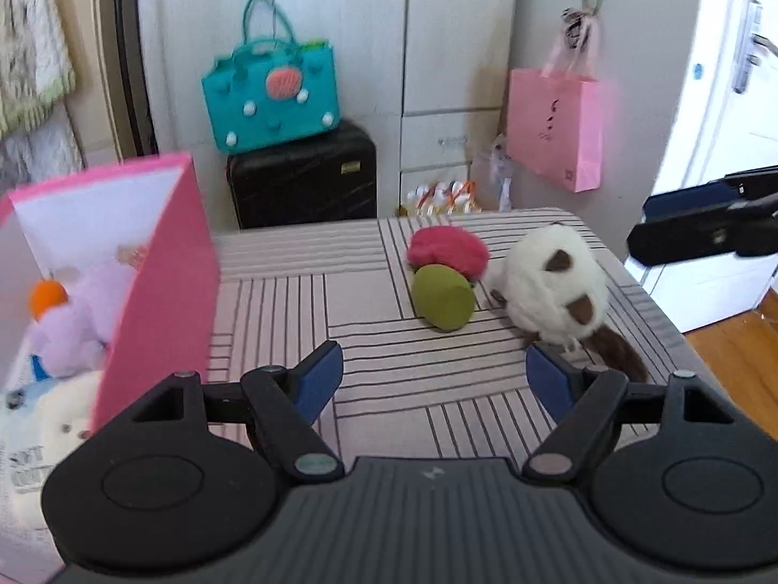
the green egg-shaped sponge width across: 48 mm
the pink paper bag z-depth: 891 mm
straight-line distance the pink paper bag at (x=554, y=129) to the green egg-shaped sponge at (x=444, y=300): 759 mm
